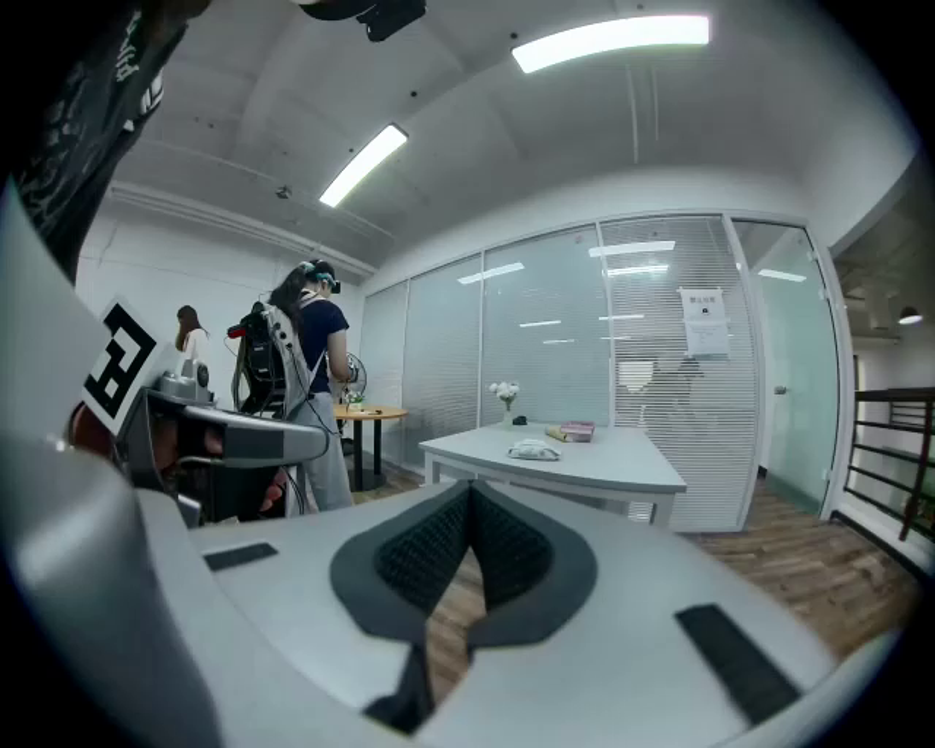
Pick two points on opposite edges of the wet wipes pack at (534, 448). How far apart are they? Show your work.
Actual span ≈ 18.1 cm
Endpoints: (512, 447), (560, 451)
Span in the image = √((560 - 512)² + (451 - 447)²) = 48 px
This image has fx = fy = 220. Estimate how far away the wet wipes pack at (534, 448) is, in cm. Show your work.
Distance = focal length × actual span / span in the image = 220 × 18.1 / 48 = 83.0 cm
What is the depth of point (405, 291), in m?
2.771
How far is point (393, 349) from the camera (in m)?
2.809
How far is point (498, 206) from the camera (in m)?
2.061
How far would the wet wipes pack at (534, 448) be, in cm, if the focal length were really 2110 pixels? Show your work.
Distance = focal length × actual span / span in the image = 2110 × 18.1 / 48 = 795.6 cm
